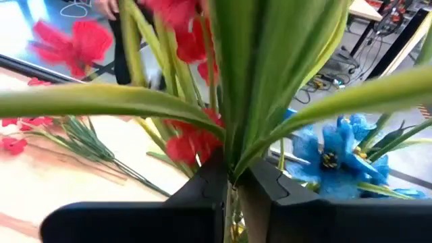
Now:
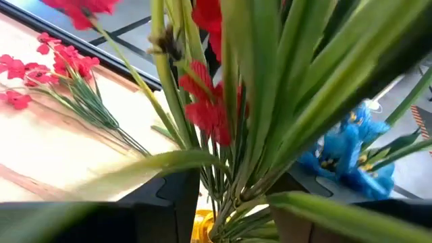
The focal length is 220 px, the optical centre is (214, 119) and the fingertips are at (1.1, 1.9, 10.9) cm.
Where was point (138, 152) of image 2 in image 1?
[136, 180]
